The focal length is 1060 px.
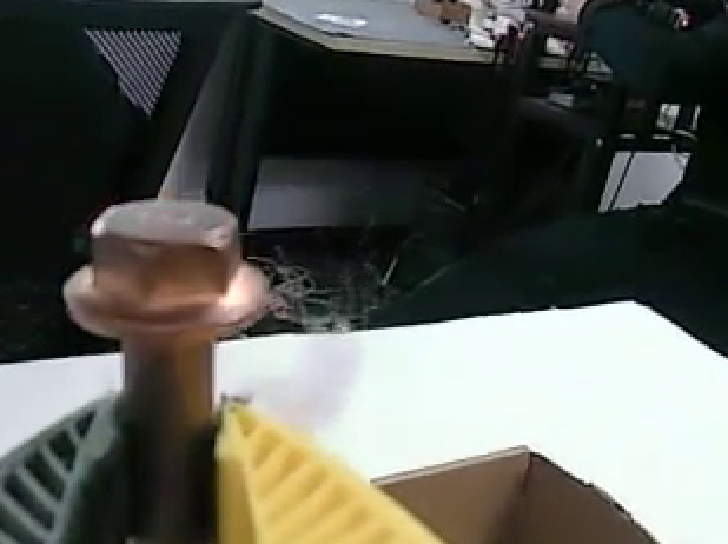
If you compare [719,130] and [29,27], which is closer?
[29,27]

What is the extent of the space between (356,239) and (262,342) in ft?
6.869

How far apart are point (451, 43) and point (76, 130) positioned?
1.630 meters

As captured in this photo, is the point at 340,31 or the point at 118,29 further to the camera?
the point at 340,31

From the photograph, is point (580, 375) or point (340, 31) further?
point (340, 31)

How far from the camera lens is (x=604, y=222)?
1863 millimetres

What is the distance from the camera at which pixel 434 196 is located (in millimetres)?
2622

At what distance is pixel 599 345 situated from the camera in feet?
2.405

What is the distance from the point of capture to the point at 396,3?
2.583m

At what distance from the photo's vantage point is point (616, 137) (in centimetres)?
202.3

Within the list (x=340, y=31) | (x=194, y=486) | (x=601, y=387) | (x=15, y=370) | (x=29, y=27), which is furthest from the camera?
(x=340, y=31)

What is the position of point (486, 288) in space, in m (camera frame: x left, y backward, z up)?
(-0.212, -1.916, -0.027)

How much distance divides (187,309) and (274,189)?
242.4 centimetres

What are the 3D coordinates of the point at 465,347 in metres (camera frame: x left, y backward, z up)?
(-0.062, -0.682, -0.046)

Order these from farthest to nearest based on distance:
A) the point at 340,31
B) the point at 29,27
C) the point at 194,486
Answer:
the point at 340,31
the point at 29,27
the point at 194,486

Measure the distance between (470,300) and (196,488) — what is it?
181.7cm

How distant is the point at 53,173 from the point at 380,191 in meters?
2.004

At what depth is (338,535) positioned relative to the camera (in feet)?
0.317

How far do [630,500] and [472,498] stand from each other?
131mm

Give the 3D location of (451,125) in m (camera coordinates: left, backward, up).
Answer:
(-0.214, -2.648, 0.360)

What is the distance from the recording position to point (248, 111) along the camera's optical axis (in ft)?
7.509

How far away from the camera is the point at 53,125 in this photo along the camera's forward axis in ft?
2.161

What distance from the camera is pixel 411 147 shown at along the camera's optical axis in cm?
261.8
